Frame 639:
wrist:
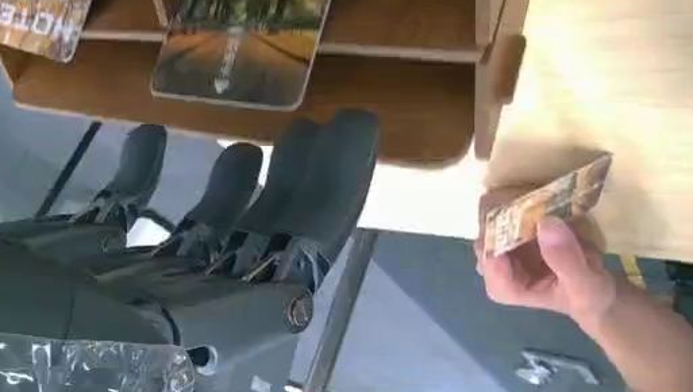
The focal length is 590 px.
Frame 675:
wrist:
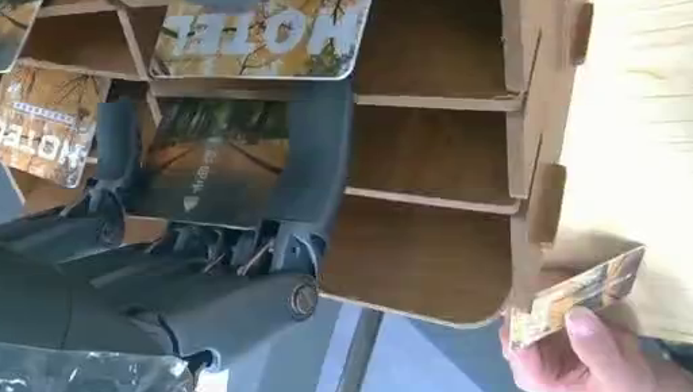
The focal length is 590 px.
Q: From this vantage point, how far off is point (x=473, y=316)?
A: 7 in
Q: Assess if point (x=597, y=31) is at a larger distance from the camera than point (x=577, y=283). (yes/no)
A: no
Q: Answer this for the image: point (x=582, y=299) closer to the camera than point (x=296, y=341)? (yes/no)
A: yes
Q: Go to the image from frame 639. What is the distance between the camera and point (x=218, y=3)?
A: 7 in
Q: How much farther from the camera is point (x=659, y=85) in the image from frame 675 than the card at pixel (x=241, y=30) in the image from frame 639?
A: 3 in
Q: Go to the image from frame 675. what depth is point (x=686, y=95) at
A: 10 in
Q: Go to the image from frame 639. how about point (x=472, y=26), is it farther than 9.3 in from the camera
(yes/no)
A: no
